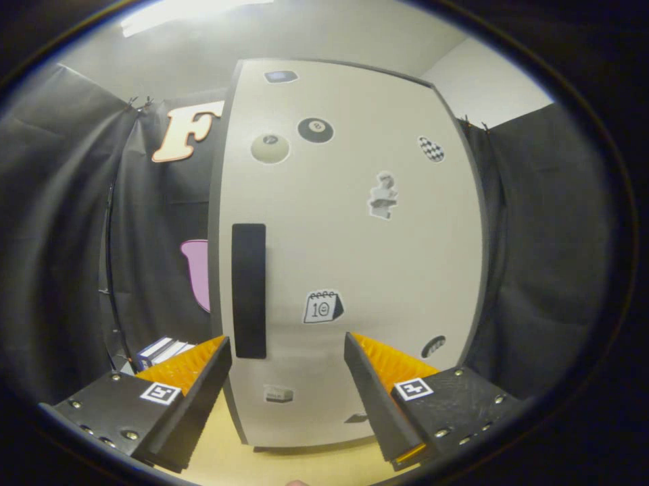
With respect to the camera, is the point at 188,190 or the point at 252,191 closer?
the point at 252,191

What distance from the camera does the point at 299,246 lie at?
199 millimetres

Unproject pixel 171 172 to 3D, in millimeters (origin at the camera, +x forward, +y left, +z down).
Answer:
(576, 497, -283)

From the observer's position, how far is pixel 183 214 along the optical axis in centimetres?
58.4

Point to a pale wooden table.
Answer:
[230, 459]

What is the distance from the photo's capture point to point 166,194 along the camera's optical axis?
1.878ft

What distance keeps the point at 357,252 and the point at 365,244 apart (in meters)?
0.01

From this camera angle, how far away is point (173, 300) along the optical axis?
0.56m

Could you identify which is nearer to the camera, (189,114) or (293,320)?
(293,320)

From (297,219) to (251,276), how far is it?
0.236 ft

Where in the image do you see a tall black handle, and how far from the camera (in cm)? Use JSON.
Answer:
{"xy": [249, 290], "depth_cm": 18.4}

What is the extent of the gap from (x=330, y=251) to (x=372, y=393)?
144 millimetres

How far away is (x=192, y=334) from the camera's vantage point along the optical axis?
0.57 m

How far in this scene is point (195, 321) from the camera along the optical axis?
57.4 cm

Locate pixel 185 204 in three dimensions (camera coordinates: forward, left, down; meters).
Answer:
(0.585, 0.427, -0.146)

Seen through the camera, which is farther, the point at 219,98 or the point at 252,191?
the point at 219,98

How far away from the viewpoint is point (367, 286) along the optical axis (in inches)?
8.30

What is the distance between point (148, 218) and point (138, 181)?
0.18 m

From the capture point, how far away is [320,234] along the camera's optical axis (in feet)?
0.67
